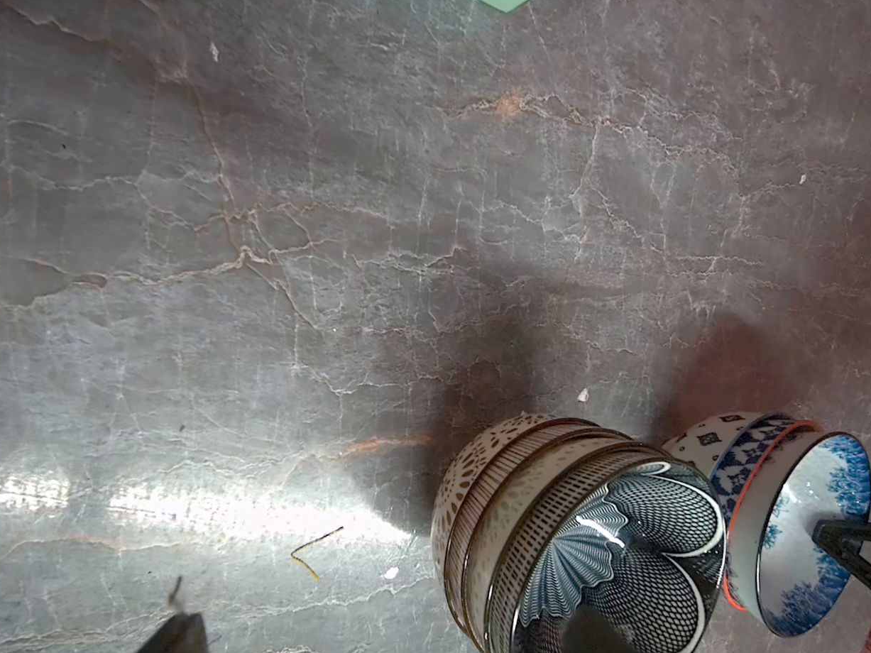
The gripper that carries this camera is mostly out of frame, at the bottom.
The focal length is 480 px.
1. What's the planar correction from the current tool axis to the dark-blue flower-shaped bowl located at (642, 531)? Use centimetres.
right by 12.4, then down by 8.3
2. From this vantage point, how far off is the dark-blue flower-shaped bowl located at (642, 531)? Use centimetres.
22.9
